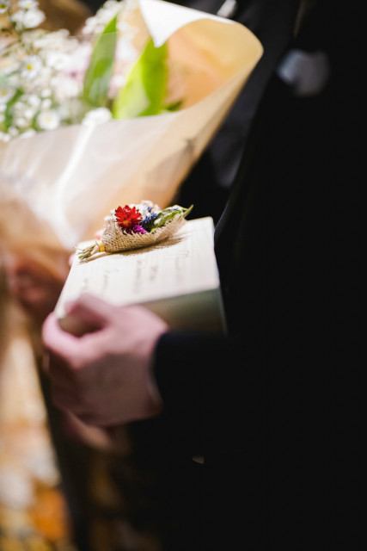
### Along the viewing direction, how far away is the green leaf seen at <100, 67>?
~51.9 cm

